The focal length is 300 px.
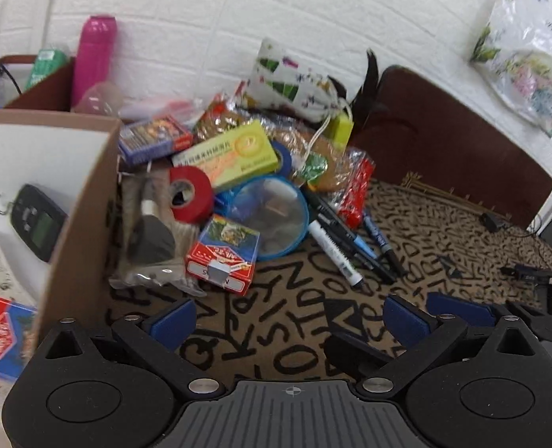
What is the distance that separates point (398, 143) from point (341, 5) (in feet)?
1.041

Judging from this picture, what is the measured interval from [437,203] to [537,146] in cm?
50.4

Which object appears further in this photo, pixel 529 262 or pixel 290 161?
pixel 529 262

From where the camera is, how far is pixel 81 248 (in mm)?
157

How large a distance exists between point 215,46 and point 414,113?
419mm

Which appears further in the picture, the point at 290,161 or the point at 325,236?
the point at 290,161

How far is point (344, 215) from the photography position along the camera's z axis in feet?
1.312

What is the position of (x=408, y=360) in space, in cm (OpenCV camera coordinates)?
(3.5, 3.6, 6.7)

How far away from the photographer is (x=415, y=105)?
1.758 ft

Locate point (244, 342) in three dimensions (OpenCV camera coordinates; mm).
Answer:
(-28, 103, 243)

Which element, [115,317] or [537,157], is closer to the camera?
[115,317]

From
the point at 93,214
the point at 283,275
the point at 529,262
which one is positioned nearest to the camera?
the point at 93,214

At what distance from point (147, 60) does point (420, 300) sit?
58.0 cm

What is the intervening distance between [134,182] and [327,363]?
0.276 metres

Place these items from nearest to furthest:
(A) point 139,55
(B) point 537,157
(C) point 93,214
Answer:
(C) point 93,214 → (A) point 139,55 → (B) point 537,157

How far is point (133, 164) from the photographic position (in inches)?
12.07

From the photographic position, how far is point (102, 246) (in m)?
0.226

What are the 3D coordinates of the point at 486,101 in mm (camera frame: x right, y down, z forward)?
(520, -311, 555)

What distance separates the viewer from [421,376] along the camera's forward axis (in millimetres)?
59

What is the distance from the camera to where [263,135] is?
13.95 inches

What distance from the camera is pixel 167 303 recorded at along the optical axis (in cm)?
24.9

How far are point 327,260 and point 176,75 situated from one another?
0.403 m

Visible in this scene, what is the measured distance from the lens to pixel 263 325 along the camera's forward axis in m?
0.263
